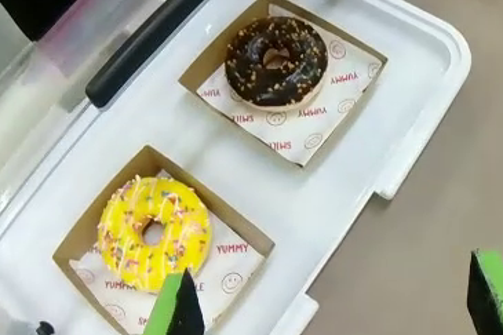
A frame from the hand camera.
### What would you say the width of the chocolate donut located at <279, 57> is?
92 mm

### Range to the cardboard tray located at <149, 161>?
405 mm

### So how far is the chocolate donut located at <279, 57> from the yellow donut located at <146, 201>?
172 mm

### Which is farther away in this picture, the yellow donut located at <146, 201> or the chocolate donut located at <279, 57>?
The chocolate donut

